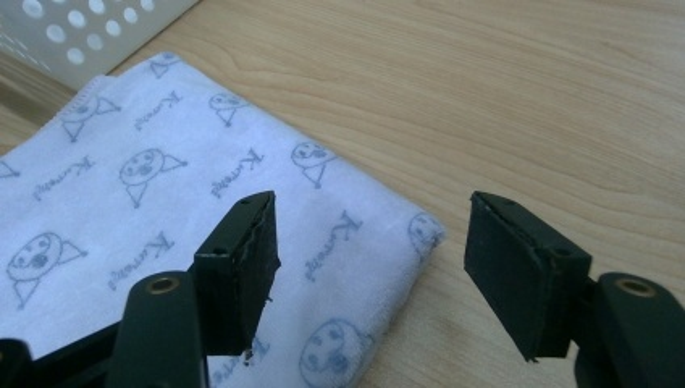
**Estimate the camera's range to the point at x=322, y=341. In centimetres, please. Leave out the unit.**
10.7

**Depth estimate for the towel at x=210, y=194, please. In centimetres, please. Leave out the unit.**
14.5

**Which object, the point at x=512, y=92 or the point at x=272, y=16, has more distance to the camera?**
point at x=272, y=16

